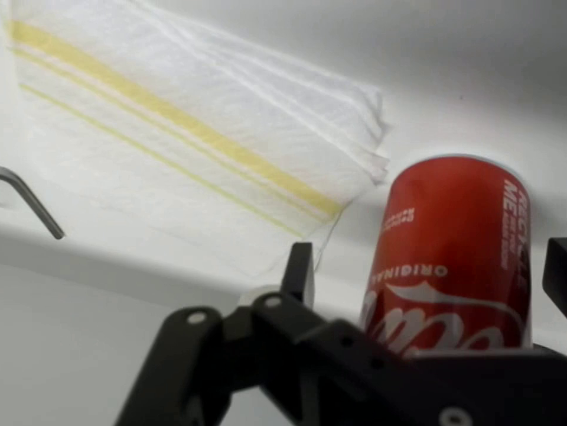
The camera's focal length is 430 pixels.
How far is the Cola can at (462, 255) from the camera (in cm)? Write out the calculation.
True size ≈ 5.4 cm
Edge pixels: (375, 256), (530, 255)
Size in the image = sqrt((530 - 375)^2 + (256 - 255)^2) = 155 px
Depth = focal length * true size / size in the image = 430 * 5.4 / 155 = 15.0 cm
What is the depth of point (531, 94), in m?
0.137
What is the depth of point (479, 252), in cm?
13.9
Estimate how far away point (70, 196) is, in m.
0.265
